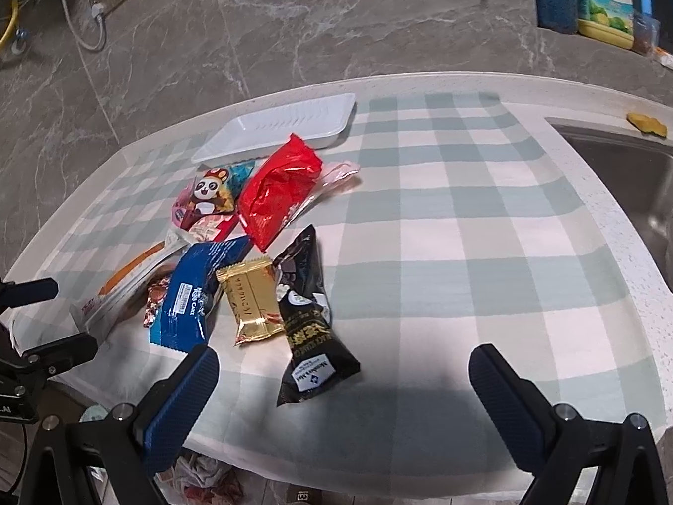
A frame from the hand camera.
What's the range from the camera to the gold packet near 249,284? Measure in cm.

~24.1 cm

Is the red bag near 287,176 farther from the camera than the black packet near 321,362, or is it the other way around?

the red bag

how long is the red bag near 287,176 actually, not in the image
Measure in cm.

~10.6 cm

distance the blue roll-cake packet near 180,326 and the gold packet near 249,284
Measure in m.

~0.068 m

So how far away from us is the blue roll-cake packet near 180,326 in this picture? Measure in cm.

~21.6 cm

